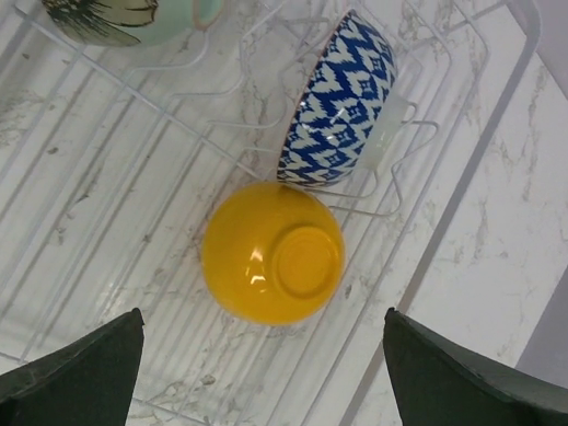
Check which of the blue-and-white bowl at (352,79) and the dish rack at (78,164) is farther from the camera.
the dish rack
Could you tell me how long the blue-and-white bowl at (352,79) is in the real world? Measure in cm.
9.8 centimeters
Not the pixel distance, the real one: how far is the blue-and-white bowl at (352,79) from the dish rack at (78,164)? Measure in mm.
189 millimeters
